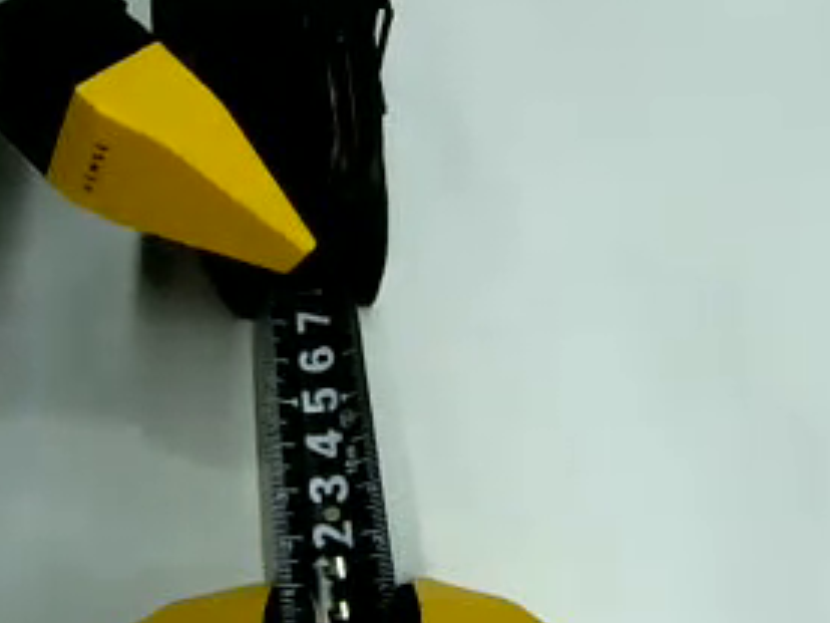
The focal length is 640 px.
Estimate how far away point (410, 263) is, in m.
0.166
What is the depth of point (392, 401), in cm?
14.8
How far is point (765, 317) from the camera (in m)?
0.148
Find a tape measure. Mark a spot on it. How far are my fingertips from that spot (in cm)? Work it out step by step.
Where the fingertips would meet: at (360, 557), depth ≈ 12.5 cm
Tape measure: at (329, 555), depth ≈ 10.9 cm
Ahead = object depth − fingertip depth = 10.9 − 12.5 = -1.6 cm
Right of the fingertips ≈ -0.6 cm
Down from the fingertips ≈ -0.9 cm
Straight-line distance = √(ahead² + right² + down²) = √((-1.6)² + (-0.6)² + (-0.9)²) = 1.9 cm
